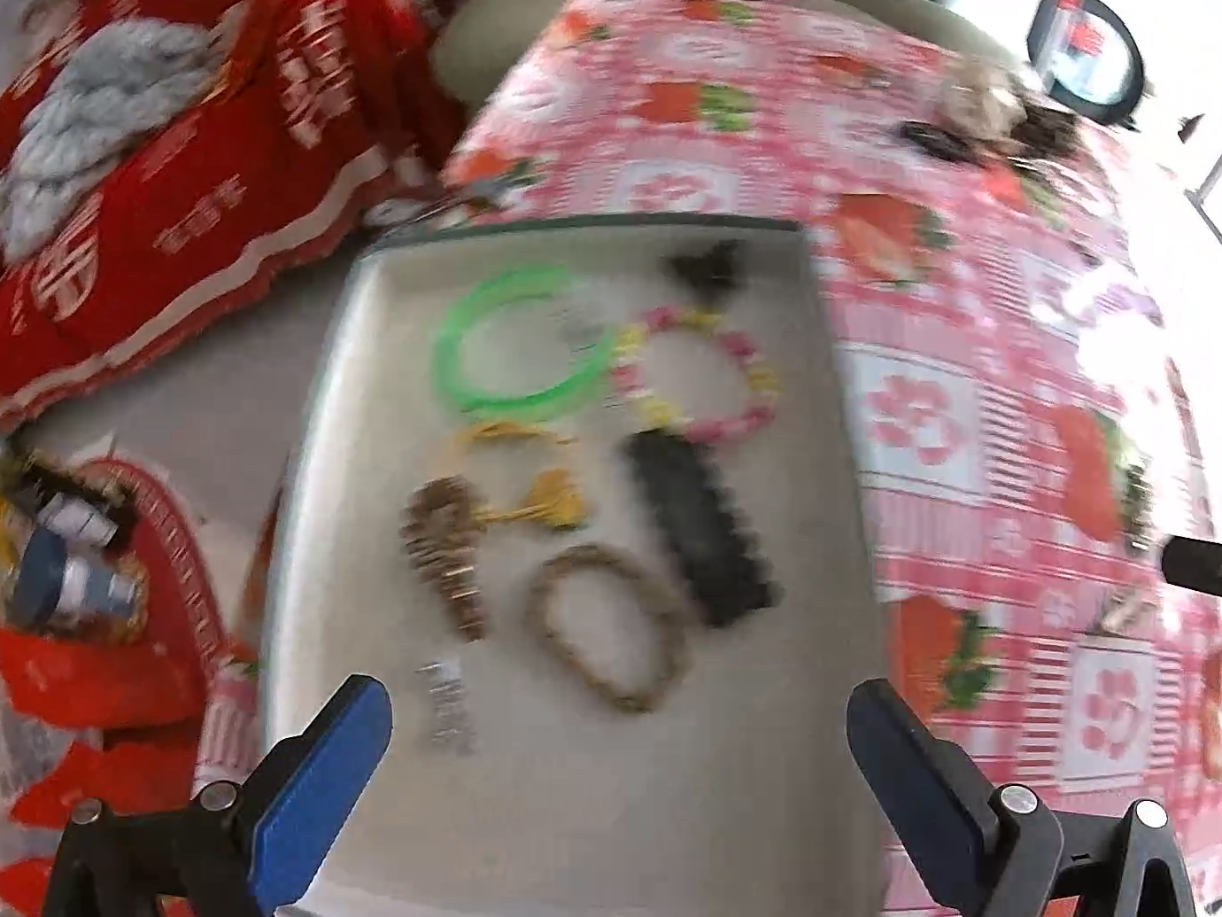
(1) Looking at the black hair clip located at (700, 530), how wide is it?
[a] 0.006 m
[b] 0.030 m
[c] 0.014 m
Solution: [b] 0.030 m
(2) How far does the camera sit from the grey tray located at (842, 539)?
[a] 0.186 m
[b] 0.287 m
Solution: [a] 0.186 m
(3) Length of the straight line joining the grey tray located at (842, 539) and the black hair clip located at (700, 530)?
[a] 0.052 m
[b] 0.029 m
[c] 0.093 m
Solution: [a] 0.052 m
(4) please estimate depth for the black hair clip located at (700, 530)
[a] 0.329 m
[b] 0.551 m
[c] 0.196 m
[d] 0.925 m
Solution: [c] 0.196 m
